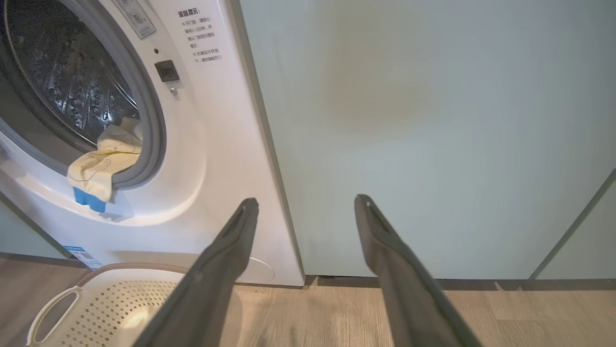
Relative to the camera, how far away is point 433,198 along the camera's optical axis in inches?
12.45

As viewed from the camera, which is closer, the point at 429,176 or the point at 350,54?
the point at 350,54

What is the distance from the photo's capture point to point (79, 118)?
43.0 centimetres

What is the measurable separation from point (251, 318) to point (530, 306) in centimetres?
57.8

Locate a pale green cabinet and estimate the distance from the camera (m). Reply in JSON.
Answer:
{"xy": [433, 134], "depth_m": 0.260}

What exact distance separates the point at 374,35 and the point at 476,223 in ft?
0.991

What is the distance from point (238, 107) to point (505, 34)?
0.264 meters

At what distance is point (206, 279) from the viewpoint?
0.067 metres

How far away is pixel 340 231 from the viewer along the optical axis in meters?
0.379

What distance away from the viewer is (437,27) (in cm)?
19.8

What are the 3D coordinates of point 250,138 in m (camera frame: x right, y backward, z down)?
(-0.071, -0.288, -0.044)

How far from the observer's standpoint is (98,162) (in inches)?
16.33

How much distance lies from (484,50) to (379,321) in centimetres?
49.1

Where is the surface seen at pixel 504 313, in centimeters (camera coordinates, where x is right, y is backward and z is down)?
(39.0, -45.0, 28.0)

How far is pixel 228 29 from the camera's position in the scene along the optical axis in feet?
0.711

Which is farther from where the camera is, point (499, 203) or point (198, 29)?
point (499, 203)

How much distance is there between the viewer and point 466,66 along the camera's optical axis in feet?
0.702

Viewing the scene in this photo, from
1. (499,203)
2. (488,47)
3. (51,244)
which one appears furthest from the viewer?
(51,244)
